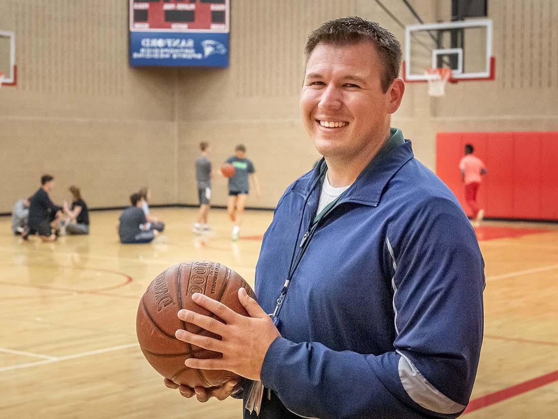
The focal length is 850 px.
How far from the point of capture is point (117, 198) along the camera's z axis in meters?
23.3

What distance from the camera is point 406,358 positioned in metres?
1.74

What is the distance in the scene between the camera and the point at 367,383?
1.76 m

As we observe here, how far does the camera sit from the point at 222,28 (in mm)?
23053

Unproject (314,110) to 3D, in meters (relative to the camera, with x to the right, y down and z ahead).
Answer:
(0.08, -0.24, 2.02)

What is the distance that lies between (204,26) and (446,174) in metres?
7.65

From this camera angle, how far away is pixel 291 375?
1.80 metres

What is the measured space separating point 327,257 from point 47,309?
7.22 m

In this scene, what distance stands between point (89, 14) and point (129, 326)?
16.1 meters

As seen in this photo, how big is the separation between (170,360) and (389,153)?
2.42 ft

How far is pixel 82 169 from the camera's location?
73.1ft

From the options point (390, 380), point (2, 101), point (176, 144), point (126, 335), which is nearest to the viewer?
point (390, 380)

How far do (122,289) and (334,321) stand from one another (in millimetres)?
8392

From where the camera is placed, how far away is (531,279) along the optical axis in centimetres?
1109

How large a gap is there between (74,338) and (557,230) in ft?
43.3

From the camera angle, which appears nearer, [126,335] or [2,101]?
[126,335]

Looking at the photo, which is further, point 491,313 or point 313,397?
point 491,313

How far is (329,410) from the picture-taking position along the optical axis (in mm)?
1795

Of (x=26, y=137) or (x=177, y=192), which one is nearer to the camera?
(x=26, y=137)

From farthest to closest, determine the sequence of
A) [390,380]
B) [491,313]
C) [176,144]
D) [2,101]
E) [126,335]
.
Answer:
[176,144] > [2,101] > [491,313] > [126,335] > [390,380]

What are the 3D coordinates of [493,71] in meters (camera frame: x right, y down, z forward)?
(4.31, -2.78, 17.30)

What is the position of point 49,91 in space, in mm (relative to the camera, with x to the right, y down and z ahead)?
(-5832, -2991, 21376)

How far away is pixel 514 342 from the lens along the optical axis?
7294 millimetres
